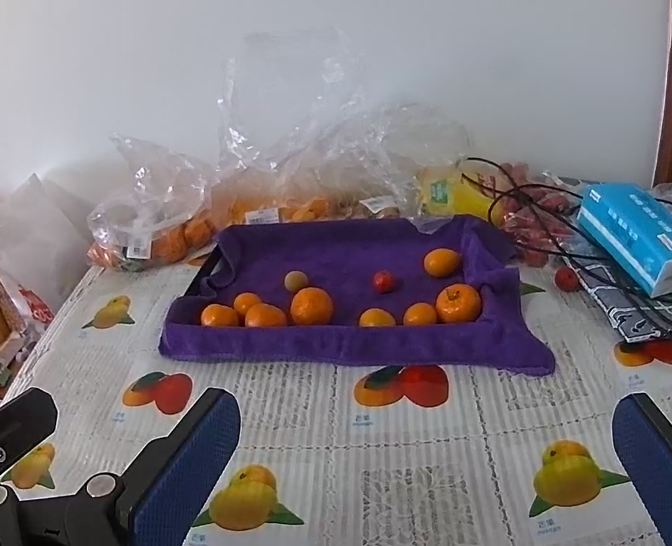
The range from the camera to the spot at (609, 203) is 427 mm.
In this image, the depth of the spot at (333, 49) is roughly 481 mm.
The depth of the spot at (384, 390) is 374 mm.
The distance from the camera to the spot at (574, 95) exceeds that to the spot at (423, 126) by 143 mm.
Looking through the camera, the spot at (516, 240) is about 495 mm away.
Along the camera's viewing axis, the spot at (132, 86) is 620 mm out.
